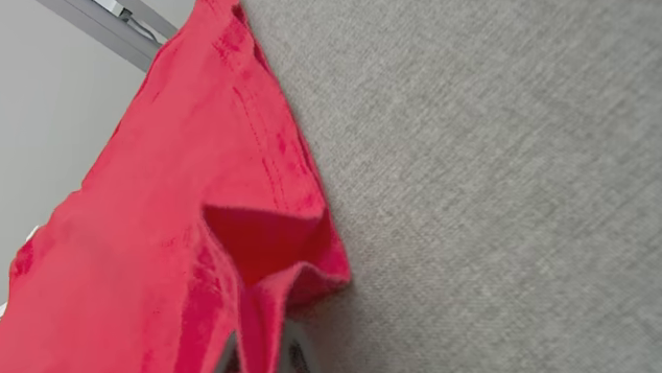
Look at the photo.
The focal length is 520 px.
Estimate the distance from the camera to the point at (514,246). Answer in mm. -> The depth is 112 millimeters.
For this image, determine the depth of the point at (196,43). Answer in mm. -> The camera is 293 millimeters from the point at (196,43).
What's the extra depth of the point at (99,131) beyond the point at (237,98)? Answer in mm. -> Roughly 466 millimeters.
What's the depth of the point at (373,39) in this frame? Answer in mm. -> Somewhere near 178 millimeters.
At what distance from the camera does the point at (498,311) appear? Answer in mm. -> It's 107 millimeters away.
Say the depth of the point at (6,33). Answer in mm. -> It's 603 millimeters away.
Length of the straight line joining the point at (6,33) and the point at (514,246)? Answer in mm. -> 673 millimeters or so.
